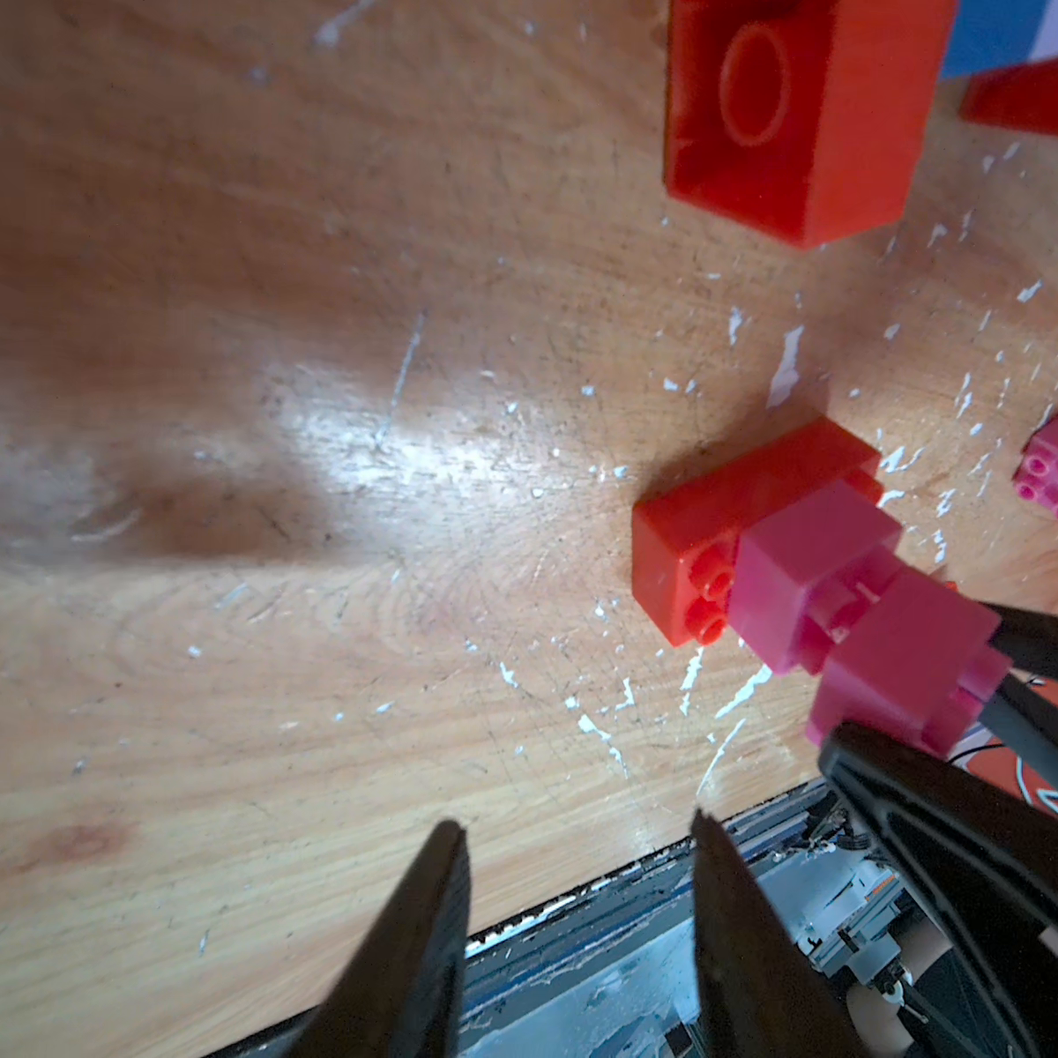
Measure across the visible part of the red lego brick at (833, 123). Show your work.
True size ≈ 3.5 cm
Edge pixels: (667, 123), (925, 123)
Size in the image = 925 − 667 = 258 px
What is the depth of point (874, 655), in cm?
12.4
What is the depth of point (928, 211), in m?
0.135
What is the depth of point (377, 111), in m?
0.073
